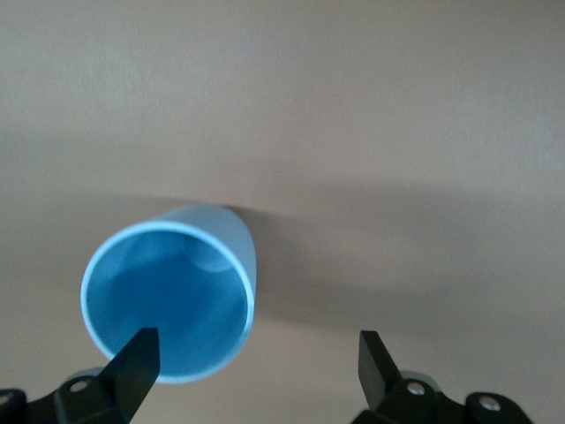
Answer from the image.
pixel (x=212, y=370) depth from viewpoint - 6.4 inches
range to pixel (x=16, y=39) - 8.9 inches
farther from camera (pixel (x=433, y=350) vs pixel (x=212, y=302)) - pixel (x=433, y=350)
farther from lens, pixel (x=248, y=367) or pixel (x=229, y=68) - pixel (x=248, y=367)
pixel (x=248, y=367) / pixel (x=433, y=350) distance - 6.0 inches
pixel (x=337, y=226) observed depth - 10.0 inches
